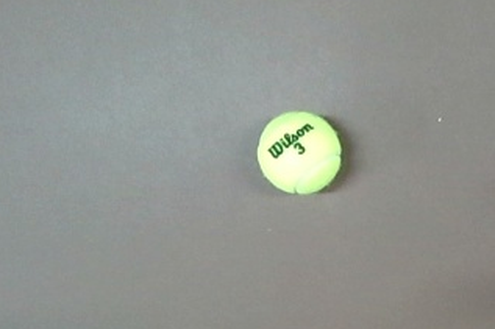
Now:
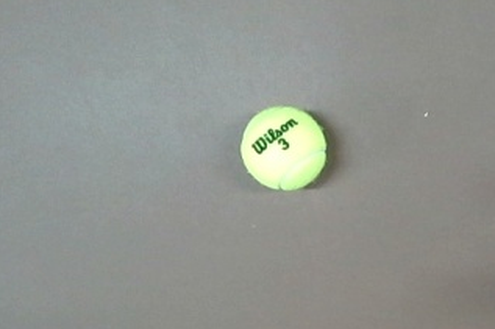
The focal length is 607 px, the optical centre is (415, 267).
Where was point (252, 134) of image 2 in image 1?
[268, 139]
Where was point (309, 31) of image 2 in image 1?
[325, 37]
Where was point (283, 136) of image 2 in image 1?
[299, 140]
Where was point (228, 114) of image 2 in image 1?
[245, 119]
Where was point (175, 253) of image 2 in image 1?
[191, 256]
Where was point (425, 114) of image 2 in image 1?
[439, 119]
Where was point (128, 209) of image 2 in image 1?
[146, 212]
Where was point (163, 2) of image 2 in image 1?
[181, 9]
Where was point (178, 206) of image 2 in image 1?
[195, 209]
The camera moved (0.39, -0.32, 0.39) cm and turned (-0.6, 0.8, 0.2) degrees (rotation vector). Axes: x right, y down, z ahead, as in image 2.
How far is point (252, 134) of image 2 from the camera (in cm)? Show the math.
In image 1: (268, 139)
Lens distortion: small
Corrected for the turn = (268, 139) rotated by (0.6, -0.8, -0.2) degrees = (258, 132)
Parallax in x = 258 - 252 = 6 px, too small to triangulate
Depth by eye ≈ 48.0 cm
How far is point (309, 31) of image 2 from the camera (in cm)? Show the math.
In image 1: (325, 37)
Lens distortion: small
Corrected for the turn = (325, 37) rotated by (0.6, -0.8, -0.2) degrees = (315, 30)
Parallax in x = 315 - 309 = 6 px, too small to triangulate
Depth by eye ≈ 51.3 cm
